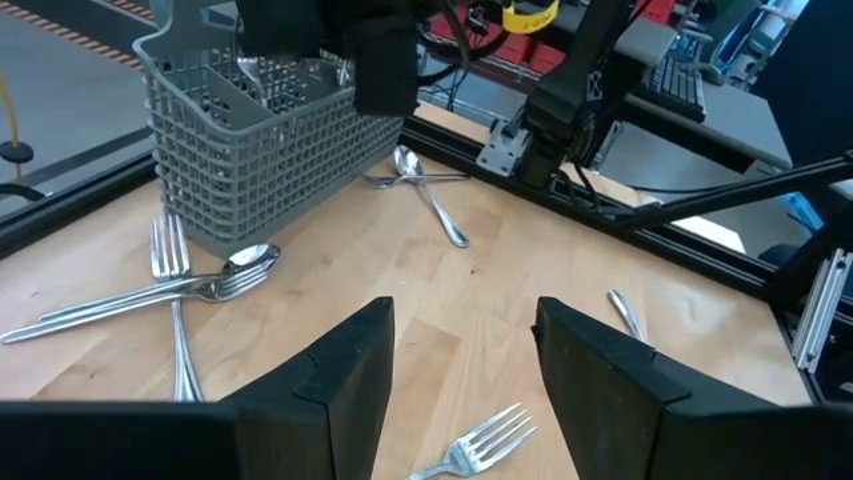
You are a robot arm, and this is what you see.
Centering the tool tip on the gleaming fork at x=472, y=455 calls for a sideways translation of 20 mm right.
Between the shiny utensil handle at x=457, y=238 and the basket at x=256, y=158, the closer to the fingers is the basket.
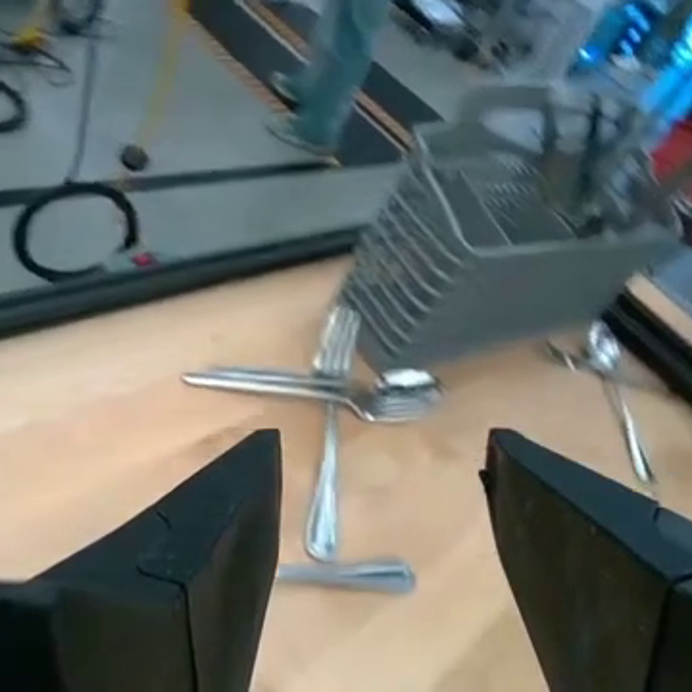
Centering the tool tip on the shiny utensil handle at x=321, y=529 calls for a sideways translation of 16 mm left.
